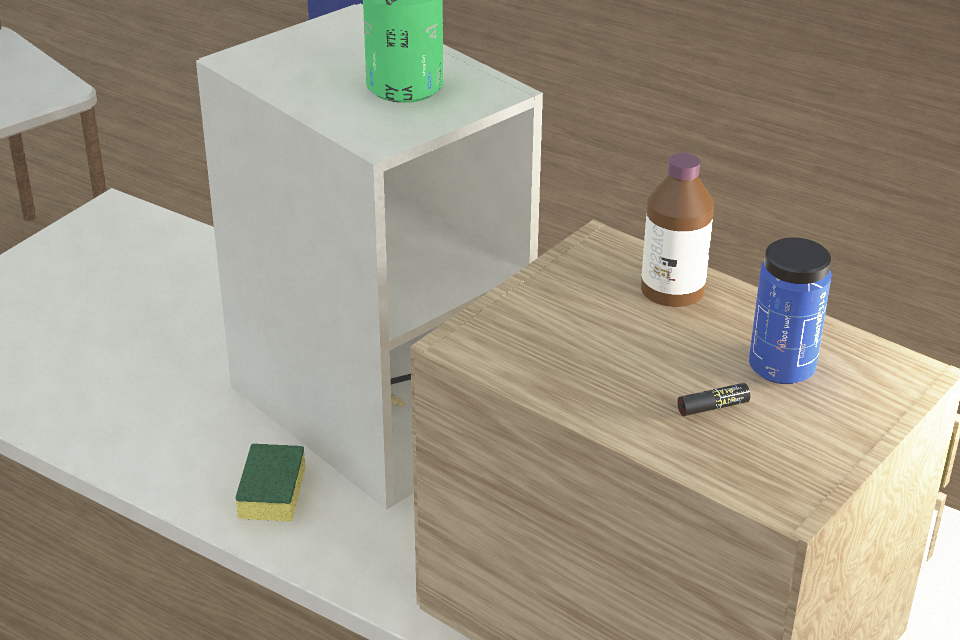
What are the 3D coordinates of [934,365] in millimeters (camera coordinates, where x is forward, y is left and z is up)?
(1485, -430, -43)

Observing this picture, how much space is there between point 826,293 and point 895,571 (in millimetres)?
319

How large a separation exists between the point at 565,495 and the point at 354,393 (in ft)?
1.31

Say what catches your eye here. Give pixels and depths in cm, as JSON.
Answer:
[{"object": "bottle", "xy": [677, 235], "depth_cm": 151.4}, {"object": "battery", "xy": [713, 399], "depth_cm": 141.5}]

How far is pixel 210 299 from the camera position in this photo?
2.18 meters

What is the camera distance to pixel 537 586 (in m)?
1.54

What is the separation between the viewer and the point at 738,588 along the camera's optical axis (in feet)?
4.45

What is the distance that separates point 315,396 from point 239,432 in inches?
5.77

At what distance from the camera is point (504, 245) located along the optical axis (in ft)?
6.01

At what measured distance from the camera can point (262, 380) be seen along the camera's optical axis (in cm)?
193.9

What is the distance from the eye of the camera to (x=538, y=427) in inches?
56.33

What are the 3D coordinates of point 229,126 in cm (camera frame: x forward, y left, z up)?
(175.2, 28.0, 21.6)

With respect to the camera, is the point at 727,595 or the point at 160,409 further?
the point at 160,409

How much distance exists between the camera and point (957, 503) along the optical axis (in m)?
2.76

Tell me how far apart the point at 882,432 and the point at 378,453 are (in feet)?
2.02

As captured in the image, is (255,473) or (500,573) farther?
(255,473)

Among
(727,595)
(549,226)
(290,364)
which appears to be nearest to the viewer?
(727,595)

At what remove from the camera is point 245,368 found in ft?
6.44
